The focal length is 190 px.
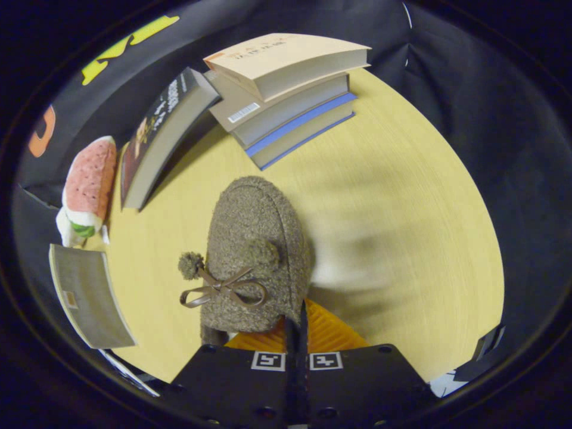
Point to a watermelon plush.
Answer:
[88, 185]

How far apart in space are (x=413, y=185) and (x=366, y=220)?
0.077 meters

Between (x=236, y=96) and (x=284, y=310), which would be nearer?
(x=284, y=310)

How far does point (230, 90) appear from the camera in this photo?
187mm

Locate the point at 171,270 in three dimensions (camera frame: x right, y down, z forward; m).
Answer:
(-0.168, 0.090, 0.231)

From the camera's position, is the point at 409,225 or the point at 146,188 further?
the point at 146,188

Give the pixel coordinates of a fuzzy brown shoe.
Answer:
[255, 250]

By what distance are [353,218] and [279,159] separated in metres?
0.123

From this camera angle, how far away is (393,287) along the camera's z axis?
15.3cm

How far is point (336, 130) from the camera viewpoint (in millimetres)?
226

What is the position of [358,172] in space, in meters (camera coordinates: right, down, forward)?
(0.082, -0.056, 0.203)

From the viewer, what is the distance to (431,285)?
14.0cm

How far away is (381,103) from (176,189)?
0.359 metres

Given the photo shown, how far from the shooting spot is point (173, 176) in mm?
283

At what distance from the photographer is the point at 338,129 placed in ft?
0.739

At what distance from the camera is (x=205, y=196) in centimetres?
25.2

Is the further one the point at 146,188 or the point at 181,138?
the point at 146,188

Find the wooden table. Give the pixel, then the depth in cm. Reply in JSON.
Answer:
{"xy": [410, 196], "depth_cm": 17.9}

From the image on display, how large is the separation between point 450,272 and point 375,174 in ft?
0.511

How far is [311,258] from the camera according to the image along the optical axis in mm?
186
